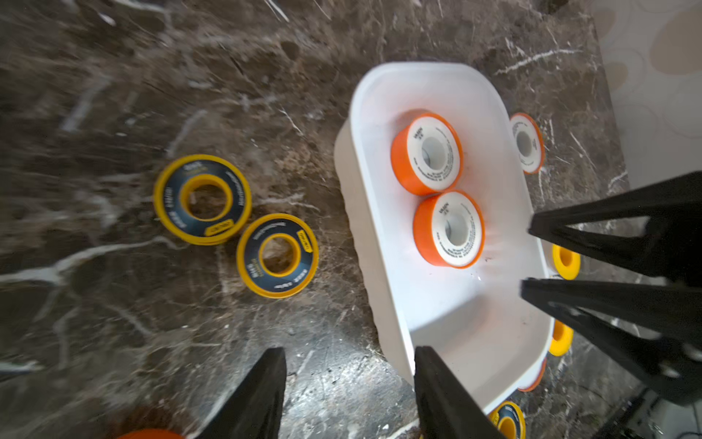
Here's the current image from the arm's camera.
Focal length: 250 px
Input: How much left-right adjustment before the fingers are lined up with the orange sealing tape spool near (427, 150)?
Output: Close to 0.077 m to the right.
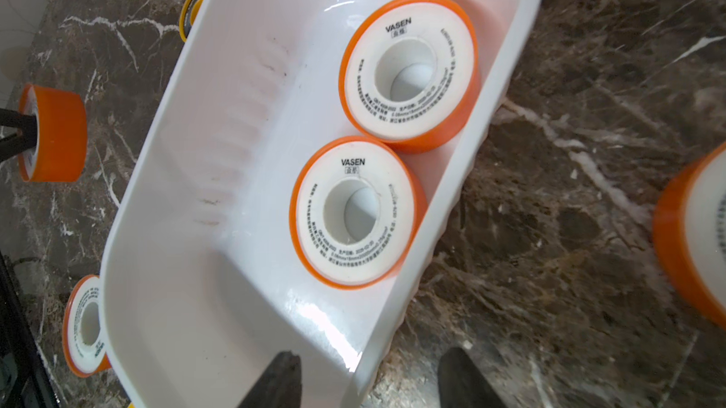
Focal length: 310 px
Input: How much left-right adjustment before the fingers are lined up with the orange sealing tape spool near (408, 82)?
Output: Close to 0.020 m to the right.
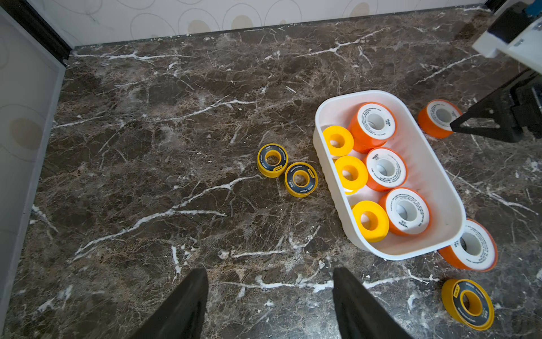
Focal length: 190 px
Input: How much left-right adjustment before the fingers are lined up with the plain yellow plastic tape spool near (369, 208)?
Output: Close to 0.158 m to the right.
